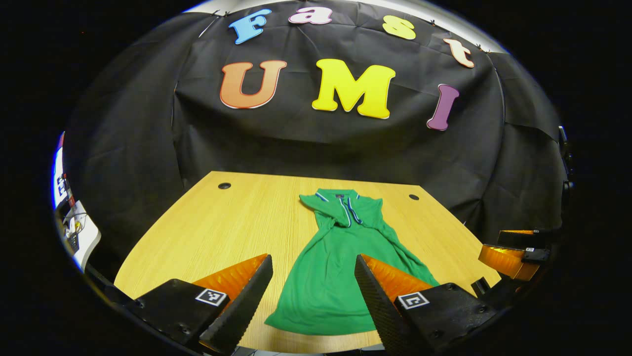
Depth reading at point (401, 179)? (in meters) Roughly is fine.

0.79

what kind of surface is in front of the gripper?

a light wooden table

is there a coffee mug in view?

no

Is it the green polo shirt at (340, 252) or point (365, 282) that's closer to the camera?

point (365, 282)

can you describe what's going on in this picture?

a green collared garment is laid out on a light wooden table, with the two orange and black gripper fingers reaching in from the bottom. behind it hangs a black cloth backdrop with colorful letters spelling "fast umi". the view is rounded like a fisheye lens, with dark edges all around.

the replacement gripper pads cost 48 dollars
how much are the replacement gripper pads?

48 dollars

